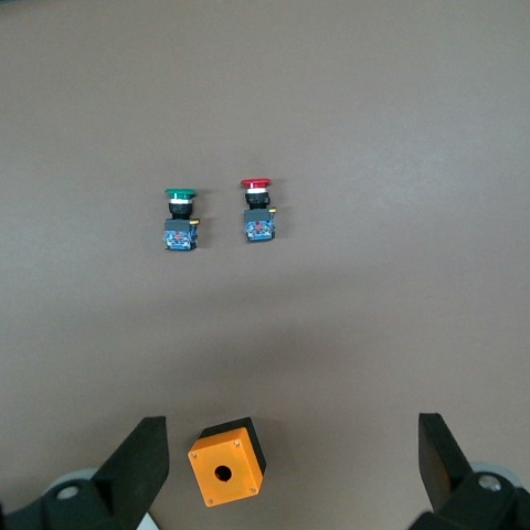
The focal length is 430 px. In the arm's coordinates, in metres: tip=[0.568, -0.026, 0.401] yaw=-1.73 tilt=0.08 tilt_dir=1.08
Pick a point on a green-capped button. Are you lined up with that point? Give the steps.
Green-capped button: pixel (179, 218)
Going straight down, the gripper lands at: (334, 283)
Offset right in the picture ≈ -0.196 m
Offset up in the picture ≈ 0.090 m
Picture right, in the arm's axes = (cos(yaw), sin(yaw)) = (cos(-1.73), sin(-1.73)) = (-0.159, -0.987)
Picture up, in the arm's axes = (-sin(yaw), cos(yaw)) = (0.987, -0.159)
Move = offset right × picture right + offset up × picture up = -0.196 × (-0.159, -0.987) + 0.090 × (0.987, -0.159) = (0.120, 0.179) m
Goal = tip + move = (0.568, -0.026) + (0.120, 0.179) = (0.688, 0.153) m
Distance to move = √(0.120² + 0.179²) = 0.216 m
Lined up (within 0.02 m)? 0.216 ≥ 0.02, so no
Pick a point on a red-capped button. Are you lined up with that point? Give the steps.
Red-capped button: pixel (257, 211)
Going straight down, the gripper lands at: (334, 283)
Offset right in the picture ≈ -0.093 m
Offset up in the picture ≈ 0.096 m
Picture right, in the arm's axes = (cos(yaw), sin(yaw)) = (cos(-1.73), sin(-1.73)) = (-0.159, -0.987)
Picture up, in the arm's axes = (-sin(yaw), cos(yaw)) = (0.987, -0.159)
Move = offset right × picture right + offset up × picture up = -0.093 × (-0.159, -0.987) + 0.096 × (0.987, -0.159) = (0.110, 0.077) m
Goal = tip + move = (0.568, -0.026) + (0.110, 0.077) = (0.678, 0.051) m
Distance to move = √(0.110² + 0.077²) = 0.134 m
Lined up (within 0.02 m)? 0.134 ≥ 0.02, so no
